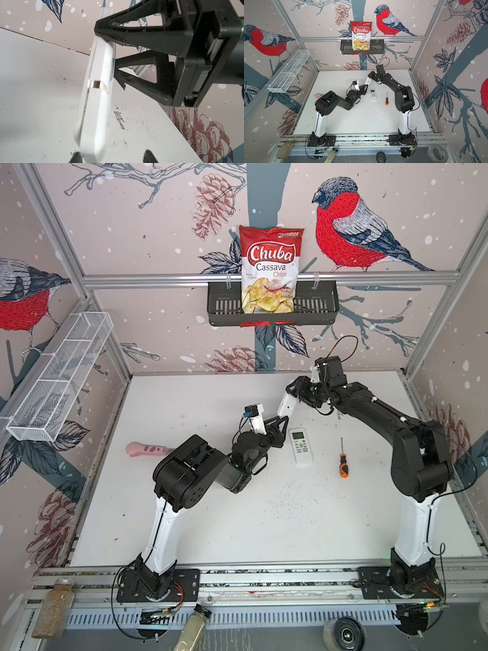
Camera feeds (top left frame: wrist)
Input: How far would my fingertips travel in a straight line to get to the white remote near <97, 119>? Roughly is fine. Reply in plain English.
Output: Approximately 2 centimetres.
